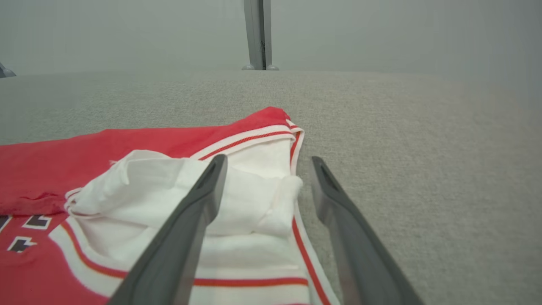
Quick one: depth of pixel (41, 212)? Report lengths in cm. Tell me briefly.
The depth of pixel (41, 212) is 13.4 cm.
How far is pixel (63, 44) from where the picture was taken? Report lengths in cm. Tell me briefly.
The camera sees pixel (63, 44) at a depth of 61.9 cm.
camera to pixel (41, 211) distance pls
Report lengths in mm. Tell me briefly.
The estimated depth of pixel (41, 211) from the camera is 133 mm.
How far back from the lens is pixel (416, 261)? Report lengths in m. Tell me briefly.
From the lens, pixel (416, 261) is about 0.117 m away.
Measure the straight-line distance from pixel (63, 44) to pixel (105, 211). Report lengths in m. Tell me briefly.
The distance of pixel (63, 44) from pixel (105, 211) is about 0.837 m.
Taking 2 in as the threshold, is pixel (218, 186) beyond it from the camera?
Yep.
